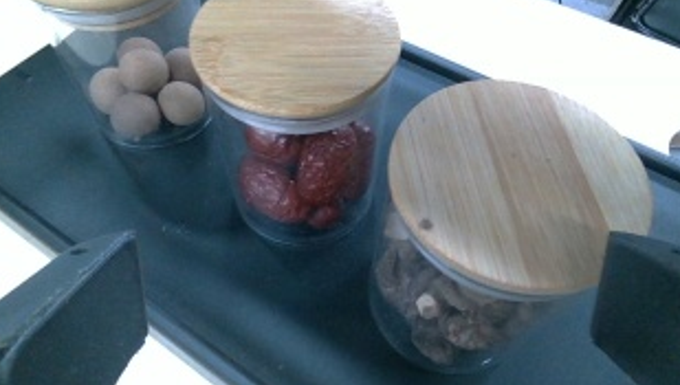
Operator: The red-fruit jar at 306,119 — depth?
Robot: 14 centimetres.
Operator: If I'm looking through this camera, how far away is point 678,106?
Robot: 28 centimetres.
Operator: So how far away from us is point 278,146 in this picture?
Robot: 17 centimetres.
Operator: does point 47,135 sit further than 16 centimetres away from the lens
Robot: Yes.
